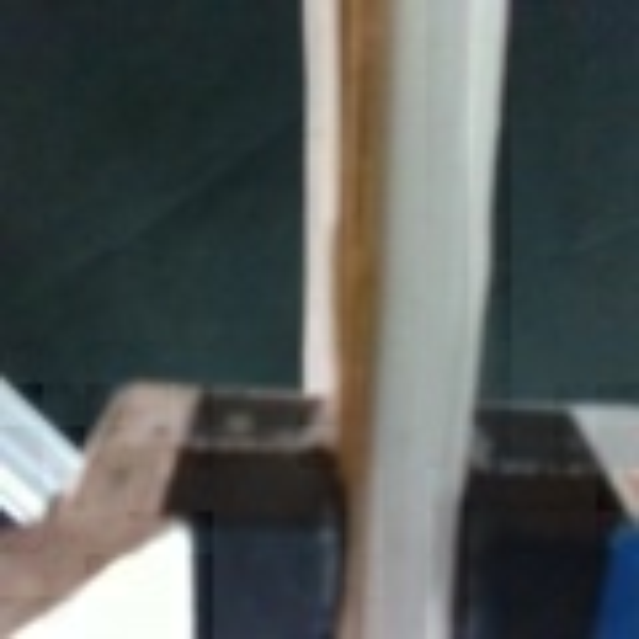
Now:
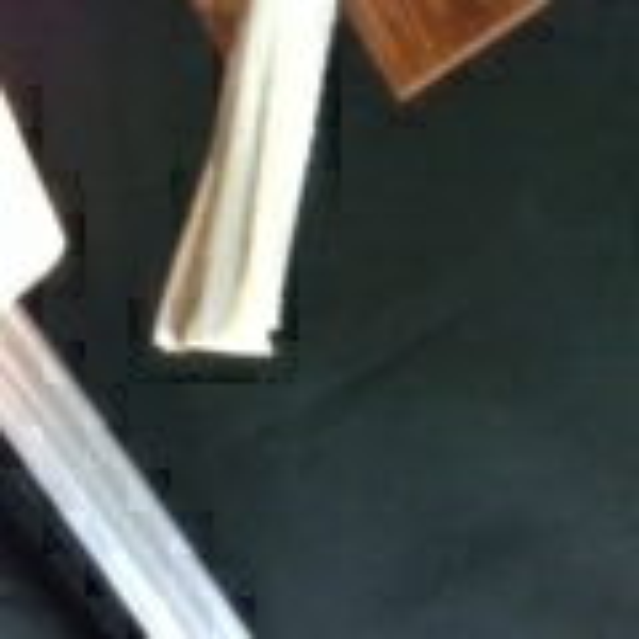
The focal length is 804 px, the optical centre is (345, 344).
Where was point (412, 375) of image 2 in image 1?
[258, 188]
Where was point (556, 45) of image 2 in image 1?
out of view
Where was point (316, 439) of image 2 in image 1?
[158, 267]
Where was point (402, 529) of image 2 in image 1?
[262, 351]
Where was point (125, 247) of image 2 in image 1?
out of view
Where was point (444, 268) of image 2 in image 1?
[282, 59]
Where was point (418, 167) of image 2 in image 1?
out of view
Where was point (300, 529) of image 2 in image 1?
[153, 363]
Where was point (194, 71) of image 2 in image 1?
out of view
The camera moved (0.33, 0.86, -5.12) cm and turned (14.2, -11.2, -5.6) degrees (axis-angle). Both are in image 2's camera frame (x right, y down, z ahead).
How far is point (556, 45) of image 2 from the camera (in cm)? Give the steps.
Same point in image 1: out of view, so can't triangulate
Estimated depth ~ 52.7 cm
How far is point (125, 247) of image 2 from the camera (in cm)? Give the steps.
Same point in image 1: out of view, so can't triangulate
Estimated depth ~ 69.5 cm
